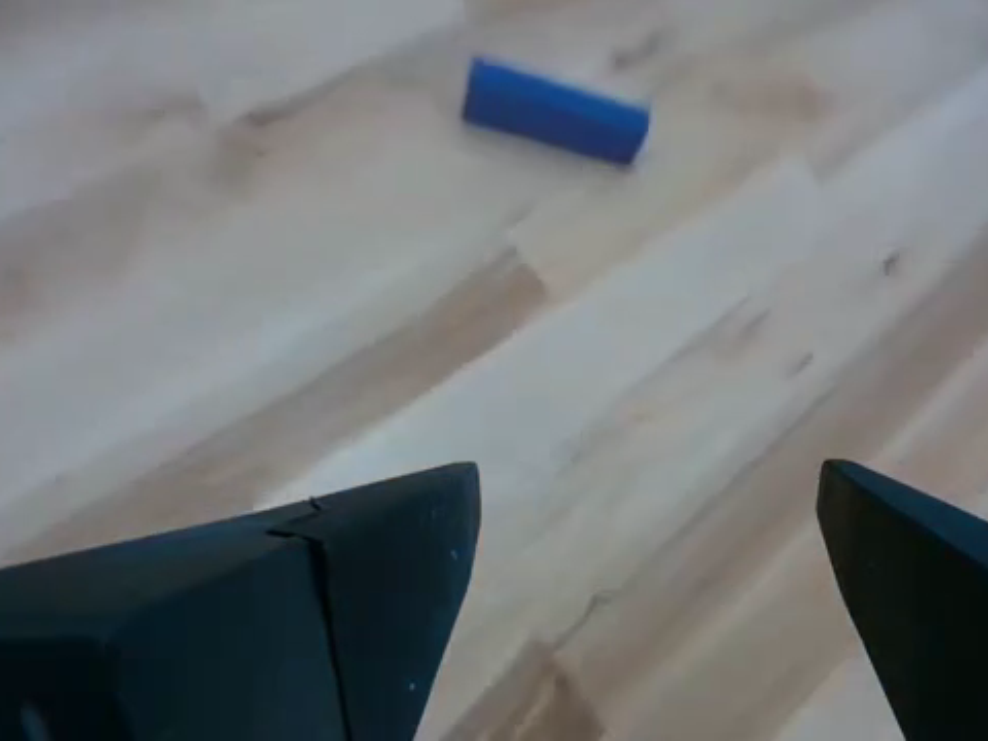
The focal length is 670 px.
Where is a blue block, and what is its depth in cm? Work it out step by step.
Pixel: (521, 103)
Edge pixels: (467, 88), (643, 139)
Apparent span = √((643 - 467)² + (139 - 88)²) = 183 px
Real span ≈ 7.4 cm
Distance from the camera = focal length × real span / apparent span = 670 × 7.4 / 183 = 27.1 cm
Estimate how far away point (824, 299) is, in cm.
30.2
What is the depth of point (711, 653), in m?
0.241
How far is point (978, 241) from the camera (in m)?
0.338
